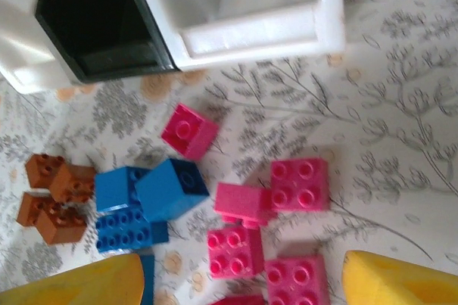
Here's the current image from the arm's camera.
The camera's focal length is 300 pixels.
- Suppose the planner flips the frame vertically. Which side, left or right, holds the pink brick seen at column 300, row 179?
- right
- Which of the magenta-pink lego seen at column 296, row 279 or the pink brick seen at column 300, row 179 sits with a smaller gap to the image's lower border?
- the magenta-pink lego
